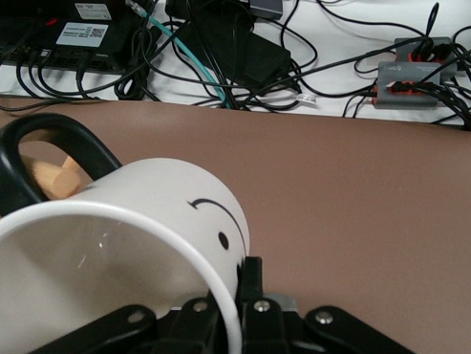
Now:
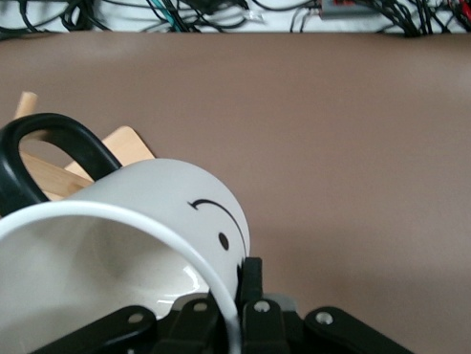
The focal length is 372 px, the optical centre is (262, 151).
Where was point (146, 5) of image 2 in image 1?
[199, 81]
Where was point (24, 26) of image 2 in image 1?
[77, 91]
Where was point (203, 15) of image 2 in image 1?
[255, 95]
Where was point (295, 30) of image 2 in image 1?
[348, 115]
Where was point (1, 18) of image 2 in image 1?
[55, 84]
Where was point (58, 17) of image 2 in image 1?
[112, 86]
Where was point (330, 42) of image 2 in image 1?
[385, 129]
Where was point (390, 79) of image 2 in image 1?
[453, 171]
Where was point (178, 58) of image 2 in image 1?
[226, 134]
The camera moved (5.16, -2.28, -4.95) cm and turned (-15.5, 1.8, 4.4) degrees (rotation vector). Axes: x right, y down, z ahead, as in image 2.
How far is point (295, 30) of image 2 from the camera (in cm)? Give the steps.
In image 1: (348, 115)
Lens distortion: small
Without the rotation = (348, 115) rotated by (15.5, -1.8, -4.4) degrees = (334, 2)
Shift in x = 334 - 295 = 39 px
Pixels from centre = 334 - 262 = 72 px
Depth = (focal length * move right - pixels from centre * move ahead) / shift = (372 * 5.16 - 72 * (-4.95)) / 39 = (1919.52 - (-356.4)) / 39 = 2275.92 / 39 = 58.4 cm
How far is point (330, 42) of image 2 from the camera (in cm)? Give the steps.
In image 1: (385, 129)
Lens distortion: small
Without the rotation = (385, 129) rotated by (15.5, -1.8, -4.4) degrees = (373, 15)
Shift in x = 373 - 330 = 43 px
Pixels from centre = 373 - 262 = 111 px
Depth = (focal length * move right - pixels from centre * move ahead) / shift = (372 * 5.16 - 111 * (-4.95)) / 43 = (1919.52 - (-549.45)) / 43 = 2468.97 / 43 = 57.4 cm
